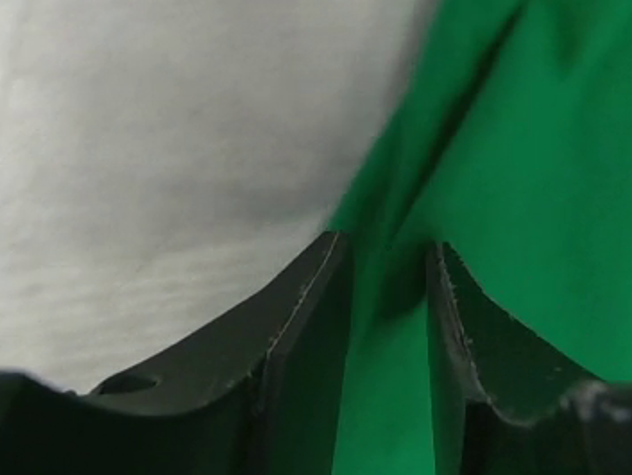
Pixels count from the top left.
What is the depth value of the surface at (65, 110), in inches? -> 5.5 in.
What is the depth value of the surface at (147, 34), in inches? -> 5.4 in.
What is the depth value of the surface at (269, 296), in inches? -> 4.3 in.
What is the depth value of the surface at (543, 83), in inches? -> 6.0 in.
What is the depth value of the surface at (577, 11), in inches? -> 5.7 in.
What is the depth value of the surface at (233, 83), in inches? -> 5.7 in.
